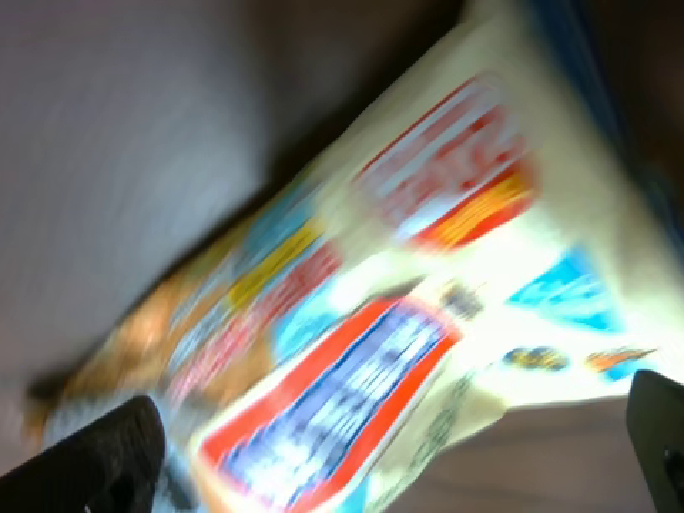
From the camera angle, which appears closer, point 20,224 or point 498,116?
point 498,116

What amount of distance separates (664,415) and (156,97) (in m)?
0.137

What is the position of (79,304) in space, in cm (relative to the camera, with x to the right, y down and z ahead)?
(-8.7, 1.6, 16.1)

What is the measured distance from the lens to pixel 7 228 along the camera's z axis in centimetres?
14.7

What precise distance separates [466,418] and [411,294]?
0.061 m

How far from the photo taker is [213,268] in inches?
5.70

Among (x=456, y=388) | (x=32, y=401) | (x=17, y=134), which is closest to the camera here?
(x=17, y=134)

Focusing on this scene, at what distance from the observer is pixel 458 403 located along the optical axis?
0.158 m

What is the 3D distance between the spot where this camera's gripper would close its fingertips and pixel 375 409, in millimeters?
51

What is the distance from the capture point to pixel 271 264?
133 millimetres

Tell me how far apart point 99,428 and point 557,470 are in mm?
214

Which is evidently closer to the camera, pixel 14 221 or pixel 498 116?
pixel 498 116

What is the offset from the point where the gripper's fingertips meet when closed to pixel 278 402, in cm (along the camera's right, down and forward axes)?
(-2.6, 0.9, 4.6)

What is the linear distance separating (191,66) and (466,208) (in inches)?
3.18

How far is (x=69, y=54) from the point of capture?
122mm

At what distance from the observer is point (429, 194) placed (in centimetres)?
11.7

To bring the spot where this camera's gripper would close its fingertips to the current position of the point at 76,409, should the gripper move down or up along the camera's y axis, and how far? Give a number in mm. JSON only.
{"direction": "down", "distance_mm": 24}

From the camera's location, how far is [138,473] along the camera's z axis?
0.087 m

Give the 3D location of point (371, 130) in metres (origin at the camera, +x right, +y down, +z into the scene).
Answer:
(0.008, -0.033, 0.120)

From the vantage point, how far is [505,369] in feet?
0.503

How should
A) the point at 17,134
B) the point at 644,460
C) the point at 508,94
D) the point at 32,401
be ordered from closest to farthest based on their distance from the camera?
the point at 644,460 < the point at 508,94 < the point at 17,134 < the point at 32,401

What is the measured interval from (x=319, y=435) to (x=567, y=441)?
0.131 m

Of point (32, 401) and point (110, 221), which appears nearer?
point (110, 221)

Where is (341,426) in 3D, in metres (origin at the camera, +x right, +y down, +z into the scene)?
(0.000, 0.052, 0.143)

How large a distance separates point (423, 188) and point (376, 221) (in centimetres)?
1.5

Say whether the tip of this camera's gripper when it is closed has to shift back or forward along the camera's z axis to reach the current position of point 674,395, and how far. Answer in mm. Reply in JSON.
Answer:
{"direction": "back", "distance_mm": 20}

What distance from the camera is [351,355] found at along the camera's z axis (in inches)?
5.42
